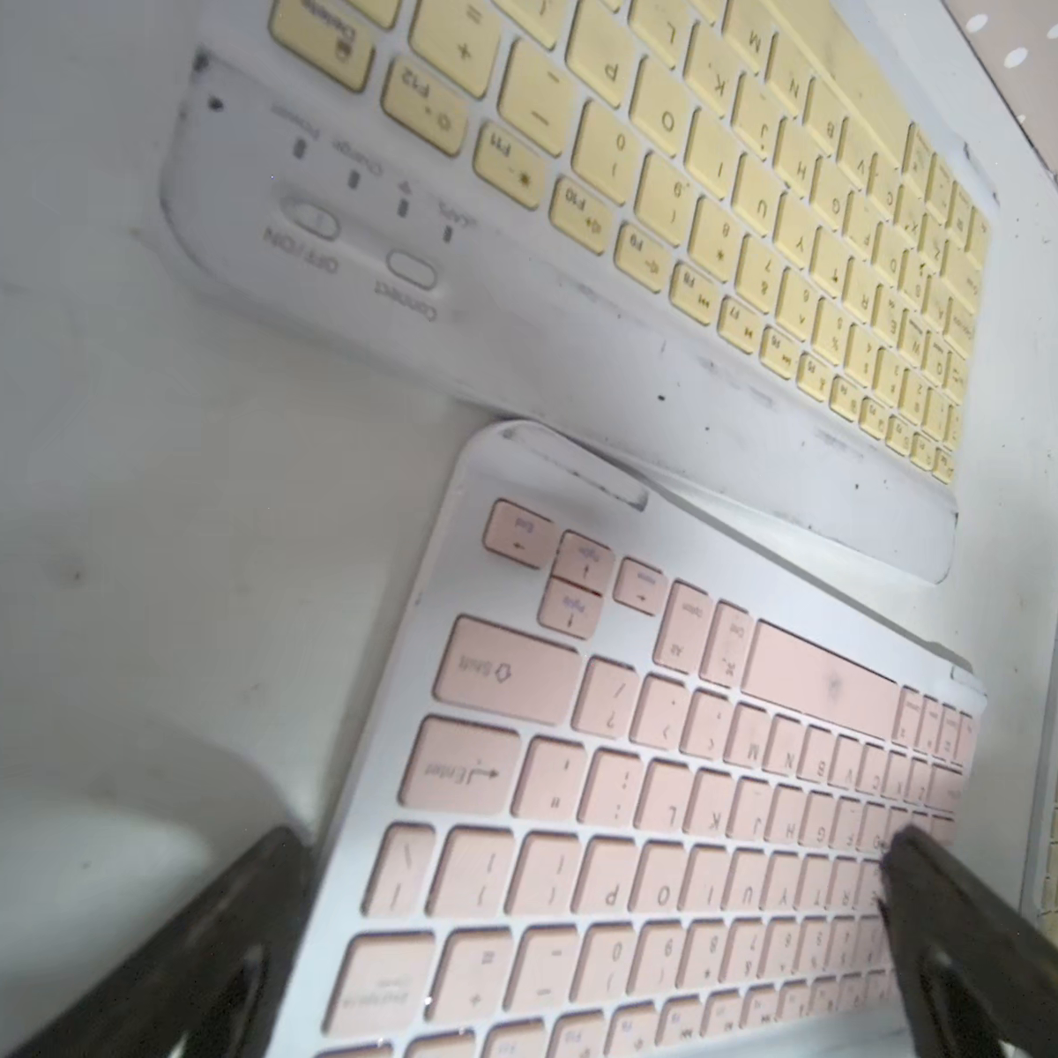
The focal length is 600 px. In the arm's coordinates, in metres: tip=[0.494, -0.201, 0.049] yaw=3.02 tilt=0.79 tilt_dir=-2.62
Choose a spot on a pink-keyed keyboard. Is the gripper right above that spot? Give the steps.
Pink-keyed keyboard: pixel (658, 743)
Spot straight below the gripper: (505, 789)
Offset right in the picture ≈ 0.039 m
Offset up in the picture ≈ -0.001 m
Picture right, in the arm's axes = (cos(yaw), sin(yaw)) = (cos(3.02), sin(3.02)) = (-0.993, 0.121)
Picture up, in the arm's axes = (-sin(yaw), cos(yaw)) = (-0.121, -0.993)
Move = offset right × picture right + offset up × picture up = 0.039 × (-0.993, 0.121) + (-0.001) × (-0.121, -0.993) = (-0.039, 0.006) m
Goal = tip + move = (0.494, -0.201) + (-0.039, 0.006) = (0.455, -0.195) m
Length of the move = √((-0.039)² + 0.006²) = 0.039 m
Lined up (within 0.02 m)? 0.039 ≥ 0.02, so no
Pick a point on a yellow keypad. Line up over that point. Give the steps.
Yellow keypad: pixel (422, 100)
Spot straight below the gripper: (505, 789)
Offset right in the picture ≈ -0.016 m
Offset up in the picture ≈ 0.117 m
Picture right, in the arm's axes = (cos(yaw), sin(yaw)) = (cos(3.02), sin(3.02)) = (-0.993, 0.121)
Picture up, in the arm's axes = (-sin(yaw), cos(yaw)) = (-0.121, -0.993)
Move = offset right × picture right + offset up × picture up = -0.016 × (-0.993, 0.121) + 0.117 × (-0.121, -0.993) = (0.002, -0.118) m
Goal = tip + move = (0.494, -0.201) + (0.002, -0.118) = (0.496, -0.319) m
Length of the move = √(0.002² + (-0.118)²) = 0.118 m
Lined up before moving (within 0.02 m)? 0.118 ≥ 0.02, so no
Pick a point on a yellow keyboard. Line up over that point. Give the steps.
Yellow keyboard: pixel (704, 134)
Spot straight below the gripper: (505, 789)
Offset right in the picture ≈ 0.051 m
Offset up in the picture ≈ 0.133 m
Picture right, in the arm's axes = (cos(yaw), sin(yaw)) = (cos(3.02), sin(3.02)) = (-0.993, 0.121)
Picture up, in the arm's axes = (-sin(yaw), cos(yaw)) = (-0.121, -0.993)
Move = offset right × picture right + offset up × picture up = 0.051 × (-0.993, 0.121) + 0.133 × (-0.121, -0.993) = (-0.067, -0.126) m
Goal = tip + move = (0.494, -0.201) + (-0.067, -0.126) = (0.427, -0.327) m
Length of the move = √((-0.067)² + (-0.126)²) = 0.143 m
Lined up before moving (within 0.02 m)? 0.143 ≥ 0.02, so no
